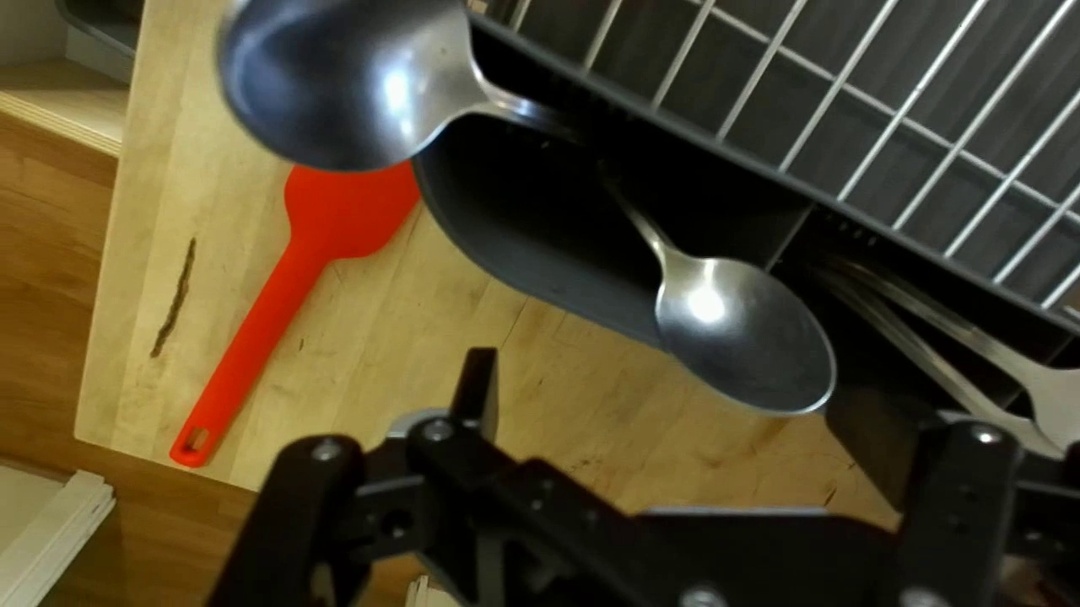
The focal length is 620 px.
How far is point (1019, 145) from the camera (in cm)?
26.0
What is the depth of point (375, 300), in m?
0.333
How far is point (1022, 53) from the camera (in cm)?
24.5
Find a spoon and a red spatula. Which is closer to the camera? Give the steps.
Spoon: pixel (744, 335), depth ≈ 16.5 cm
Red spatula: pixel (347, 207), depth ≈ 30.1 cm
Depths: 16.5 < 30.1
Closer: spoon
